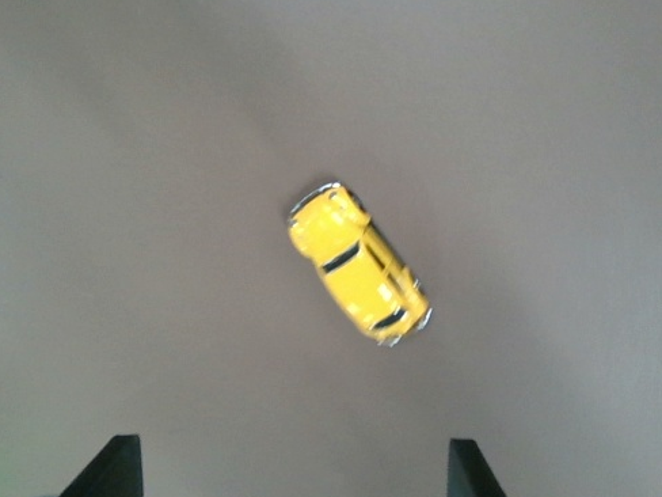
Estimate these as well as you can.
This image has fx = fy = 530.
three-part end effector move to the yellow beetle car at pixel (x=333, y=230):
0.011 m to the right, 0.059 m up and 0.157 m forward
